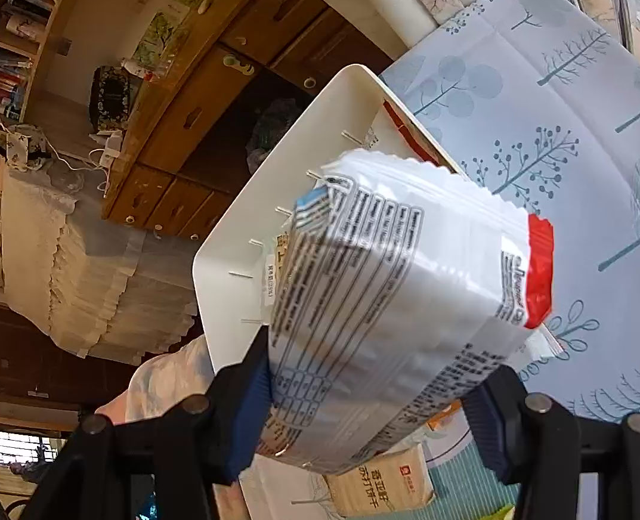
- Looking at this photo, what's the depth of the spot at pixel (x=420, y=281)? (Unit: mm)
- 69 mm
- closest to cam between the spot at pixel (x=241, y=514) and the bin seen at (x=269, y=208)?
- The bin seen at (x=269, y=208)
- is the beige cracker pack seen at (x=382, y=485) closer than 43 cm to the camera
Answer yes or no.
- Yes
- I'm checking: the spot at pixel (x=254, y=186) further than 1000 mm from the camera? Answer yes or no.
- No
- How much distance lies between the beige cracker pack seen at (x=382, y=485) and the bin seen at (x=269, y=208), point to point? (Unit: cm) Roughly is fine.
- 32 cm
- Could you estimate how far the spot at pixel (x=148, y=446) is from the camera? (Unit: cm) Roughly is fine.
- 7 cm
